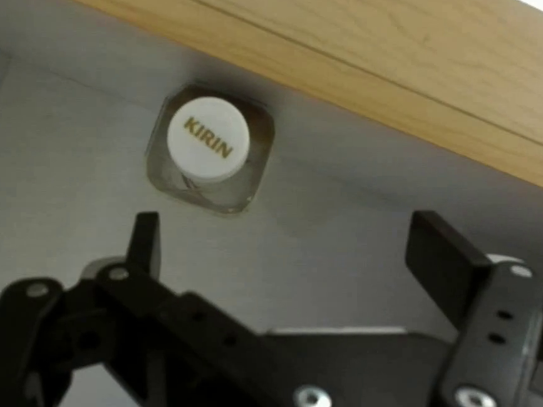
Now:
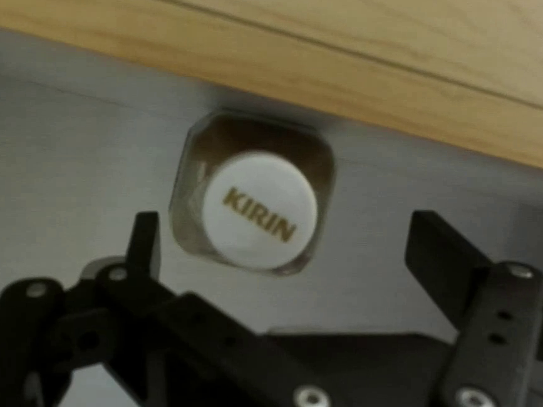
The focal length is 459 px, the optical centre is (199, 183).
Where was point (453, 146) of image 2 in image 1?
[343, 108]
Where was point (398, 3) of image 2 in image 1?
[309, 2]
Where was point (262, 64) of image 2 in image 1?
[209, 32]
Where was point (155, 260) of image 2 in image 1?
on the gripper
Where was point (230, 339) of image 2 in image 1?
on the gripper
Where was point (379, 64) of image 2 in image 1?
[292, 42]
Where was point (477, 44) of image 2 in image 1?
[363, 37]
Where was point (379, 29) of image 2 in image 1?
[294, 18]
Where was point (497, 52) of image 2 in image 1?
[378, 45]
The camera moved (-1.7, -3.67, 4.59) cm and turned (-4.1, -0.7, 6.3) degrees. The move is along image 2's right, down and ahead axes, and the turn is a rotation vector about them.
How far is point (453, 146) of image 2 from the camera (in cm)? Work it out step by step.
Same point in image 1: (343, 108)
Lens distortion: small
With the camera's turn undone = (343, 108) rotated by (4.1, 0.7, -6.3) degrees = (340, 57)
Disparity in x = 340 − 453 = -113 px
Pixels from centre = 340 − 199 = 141 px
Depth = (focal length × move right − pixels from centre × move ahead) ÷ disparity = (459 × (-1.7) − 141 × 4.59) ÷ (-113) = (-780.3 − 647.19) ÷ (-113) = -1427.49 ÷ (-113) = 12.6 cm
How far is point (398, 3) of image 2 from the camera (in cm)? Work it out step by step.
Same point in image 1: (309, 2)
Lens distortion: small
With the camera's turn undone = (309, 2) rotated by (4.1, 0.7, -6.3) degrees = (296, -50)
Disparity in x = 296 − 398 = -102 px
Pixels from centre = 296 − 199 = 97 px
Depth = (focal length × move right − pixels from centre × move ahead) ÷ disparity = (459 × (-1.7) − 97 × 4.59) ÷ (-102) = (-780.3 − 445.23) ÷ (-102) = -1225.53 ÷ (-102) = 12.0 cm
